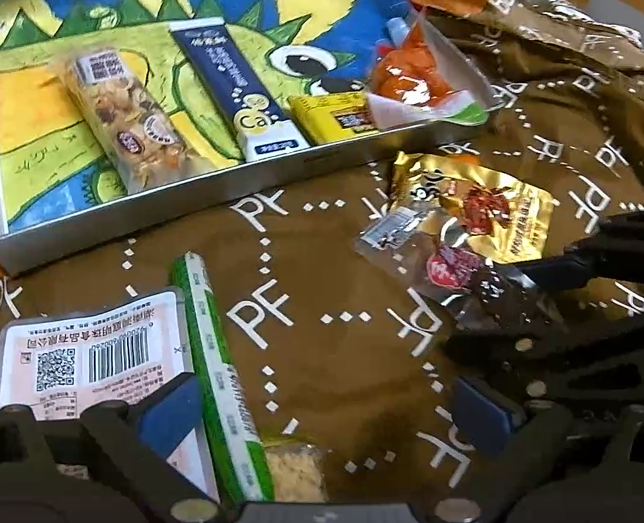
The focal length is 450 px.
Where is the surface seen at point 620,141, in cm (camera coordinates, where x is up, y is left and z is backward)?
(10.1, -24.6, -30.2)

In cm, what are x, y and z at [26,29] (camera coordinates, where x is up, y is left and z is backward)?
(19.1, 24.1, -27.0)

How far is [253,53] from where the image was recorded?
31.8cm

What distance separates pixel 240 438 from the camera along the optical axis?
5.59 inches

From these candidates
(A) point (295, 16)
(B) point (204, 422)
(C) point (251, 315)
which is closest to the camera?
(B) point (204, 422)

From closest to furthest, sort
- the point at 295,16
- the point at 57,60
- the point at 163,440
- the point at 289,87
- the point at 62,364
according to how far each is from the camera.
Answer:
the point at 163,440
the point at 62,364
the point at 57,60
the point at 289,87
the point at 295,16

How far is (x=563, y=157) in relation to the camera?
0.986 feet

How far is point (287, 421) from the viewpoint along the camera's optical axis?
0.573ft

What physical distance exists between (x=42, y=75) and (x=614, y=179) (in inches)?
17.03

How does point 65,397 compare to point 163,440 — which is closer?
point 163,440

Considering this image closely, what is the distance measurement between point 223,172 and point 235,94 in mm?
83

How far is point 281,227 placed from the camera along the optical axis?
0.24 meters

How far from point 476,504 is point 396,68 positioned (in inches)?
11.49

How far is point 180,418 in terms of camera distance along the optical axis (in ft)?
0.40

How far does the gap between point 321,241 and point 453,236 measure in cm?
7.2

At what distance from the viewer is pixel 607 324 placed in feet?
0.46

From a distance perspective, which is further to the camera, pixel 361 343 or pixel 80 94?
pixel 80 94

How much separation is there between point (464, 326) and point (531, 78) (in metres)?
0.25

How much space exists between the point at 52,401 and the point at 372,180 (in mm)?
214

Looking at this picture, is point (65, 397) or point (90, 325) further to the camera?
point (90, 325)

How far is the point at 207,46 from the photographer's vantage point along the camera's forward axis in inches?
11.78

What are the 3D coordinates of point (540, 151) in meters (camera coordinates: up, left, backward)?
(0.086, -0.169, -0.310)

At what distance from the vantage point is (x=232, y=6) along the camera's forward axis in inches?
13.71
